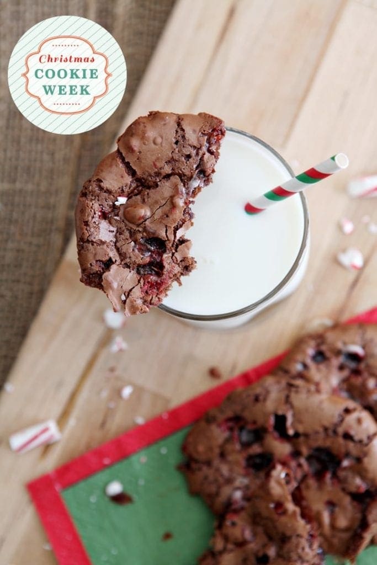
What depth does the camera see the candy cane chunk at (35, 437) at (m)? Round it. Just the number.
0.50

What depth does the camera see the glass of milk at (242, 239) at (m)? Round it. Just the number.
0.44

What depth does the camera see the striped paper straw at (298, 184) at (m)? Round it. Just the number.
0.40

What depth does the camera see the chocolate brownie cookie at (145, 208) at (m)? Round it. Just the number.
0.40

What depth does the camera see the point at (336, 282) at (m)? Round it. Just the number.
0.50

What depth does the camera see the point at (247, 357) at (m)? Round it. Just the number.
0.51

